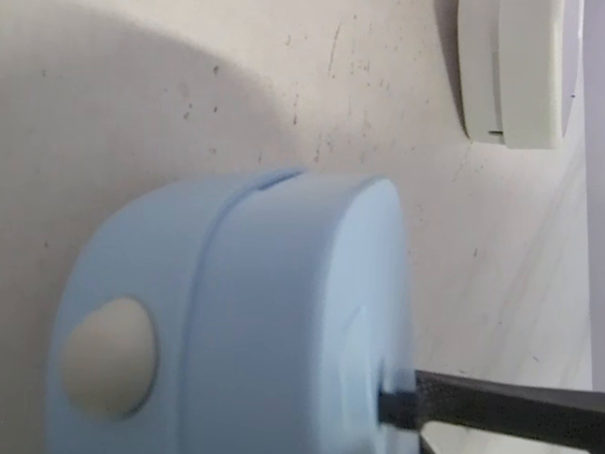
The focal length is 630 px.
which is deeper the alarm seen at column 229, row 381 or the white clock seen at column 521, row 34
the white clock
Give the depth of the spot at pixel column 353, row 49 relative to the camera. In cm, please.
21.4 cm
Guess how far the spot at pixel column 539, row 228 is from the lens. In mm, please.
457 mm
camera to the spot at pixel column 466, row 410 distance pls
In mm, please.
164 mm
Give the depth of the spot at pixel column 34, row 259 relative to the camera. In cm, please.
10.7 cm
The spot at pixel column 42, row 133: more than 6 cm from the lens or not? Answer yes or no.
yes
